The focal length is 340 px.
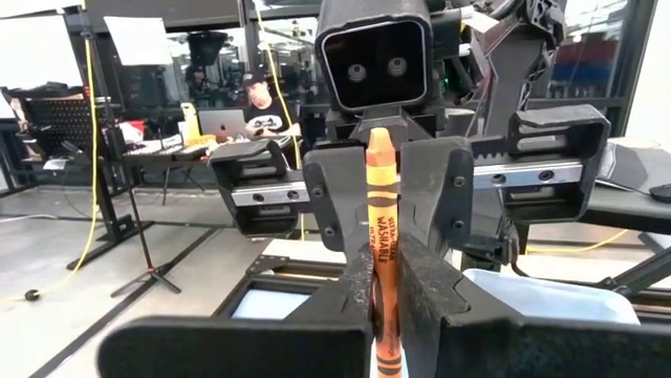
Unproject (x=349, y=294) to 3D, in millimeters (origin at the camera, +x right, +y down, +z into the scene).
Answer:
(2, 20, 67)

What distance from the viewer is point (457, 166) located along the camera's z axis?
0.469ft

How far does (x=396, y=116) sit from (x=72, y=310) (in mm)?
2302

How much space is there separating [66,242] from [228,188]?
315.8 cm

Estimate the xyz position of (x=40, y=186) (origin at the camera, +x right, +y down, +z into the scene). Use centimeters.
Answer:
(-334.6, -6.8, 376.8)

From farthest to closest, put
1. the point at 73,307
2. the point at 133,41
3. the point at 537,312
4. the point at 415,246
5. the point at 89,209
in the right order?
the point at 89,209
the point at 133,41
the point at 73,307
the point at 537,312
the point at 415,246

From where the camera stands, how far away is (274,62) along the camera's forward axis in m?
3.076

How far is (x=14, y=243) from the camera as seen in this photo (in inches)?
102.94

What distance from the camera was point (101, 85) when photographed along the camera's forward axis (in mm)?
1742

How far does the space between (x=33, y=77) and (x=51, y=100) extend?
5.501ft

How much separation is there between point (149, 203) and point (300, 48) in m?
2.095

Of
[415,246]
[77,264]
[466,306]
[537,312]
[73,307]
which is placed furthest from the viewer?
[77,264]

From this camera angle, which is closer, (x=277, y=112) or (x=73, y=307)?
(x=73, y=307)

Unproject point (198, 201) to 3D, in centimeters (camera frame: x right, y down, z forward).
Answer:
(-137.4, 8.4, 332.6)

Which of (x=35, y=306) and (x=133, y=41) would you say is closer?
(x=35, y=306)

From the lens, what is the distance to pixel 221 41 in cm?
305.9

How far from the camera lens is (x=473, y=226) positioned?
17.87 inches

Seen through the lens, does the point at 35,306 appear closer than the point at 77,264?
Yes

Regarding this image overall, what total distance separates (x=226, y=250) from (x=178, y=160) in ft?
2.744

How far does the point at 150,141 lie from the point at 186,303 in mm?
1054

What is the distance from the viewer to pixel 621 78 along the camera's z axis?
2.810 metres

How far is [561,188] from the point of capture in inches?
6.57

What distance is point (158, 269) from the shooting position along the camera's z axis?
2122mm
